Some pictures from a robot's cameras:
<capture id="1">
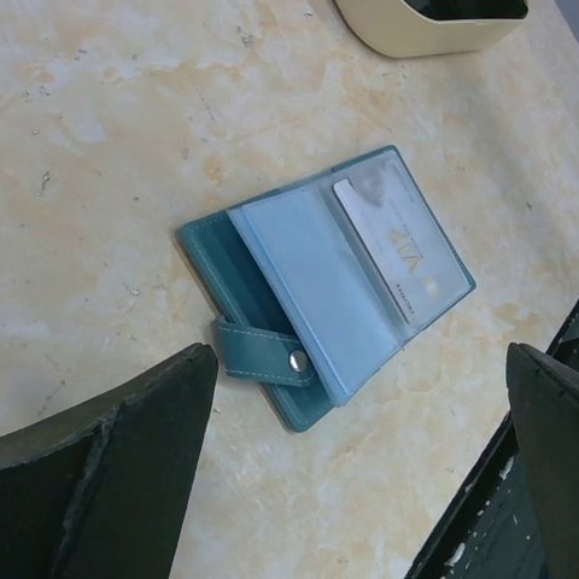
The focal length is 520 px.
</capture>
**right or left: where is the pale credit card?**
Right.

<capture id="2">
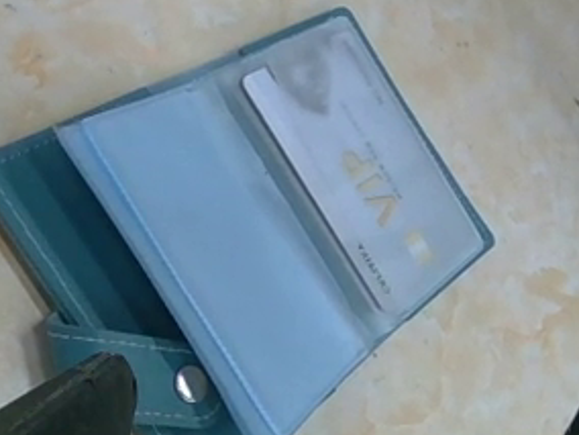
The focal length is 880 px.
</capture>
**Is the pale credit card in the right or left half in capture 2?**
Right.

